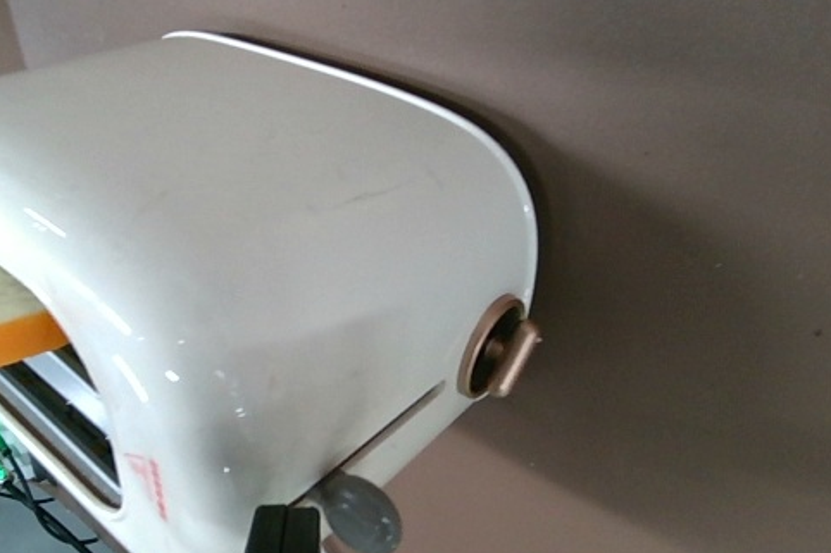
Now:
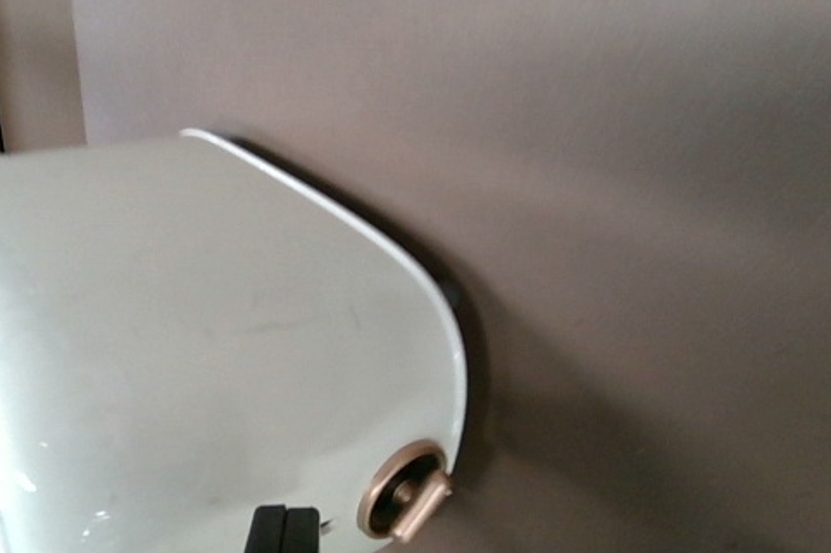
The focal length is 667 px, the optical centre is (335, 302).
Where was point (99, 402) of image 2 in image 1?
[231, 288]
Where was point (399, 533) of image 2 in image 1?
[497, 386]
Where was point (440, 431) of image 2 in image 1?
[518, 285]
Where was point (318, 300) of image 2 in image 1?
[396, 167]
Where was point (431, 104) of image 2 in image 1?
out of view
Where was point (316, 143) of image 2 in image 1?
[326, 22]
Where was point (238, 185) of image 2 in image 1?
[259, 73]
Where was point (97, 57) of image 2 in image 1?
out of view
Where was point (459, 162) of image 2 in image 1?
[502, 12]
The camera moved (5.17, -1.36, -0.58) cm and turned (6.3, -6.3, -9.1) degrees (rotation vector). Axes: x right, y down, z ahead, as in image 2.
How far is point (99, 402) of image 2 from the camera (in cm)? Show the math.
Same point in image 1: (231, 288)
Lens distortion: small
With the camera's turn undone = (231, 288) rotated by (-6.3, 6.3, 9.1) degrees = (302, 351)
Disparity in x = 302 - 99 = 203 px
Pixels from centre = 302 - 335 = -33 px
Depth = (focal length * move right - pixels from centre * move ahead) / disparity = (667 * 5.17 - (-33) * (-0.58)) / 203 = (3448.39 - 19.14) / 203 = 3429.25 / 203 = 16.9 cm
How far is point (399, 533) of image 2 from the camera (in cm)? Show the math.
Same point in image 1: (497, 386)
Lens distortion: small
With the camera's turn undone = (497, 386) rotated by (-6.3, 6.3, 9.1) degrees = (559, 498)
Disparity in x = 559 - 399 = 160 px
Pixels from centre = 559 - 335 = 224 px
Depth = (focal length * move right - pixels from centre * move ahead) / disparity = (667 * 5.17 - 224 * (-0.58)) / 160 = (3448.39 - (-129.92)) / 160 = 3578.31 / 160 = 22.4 cm
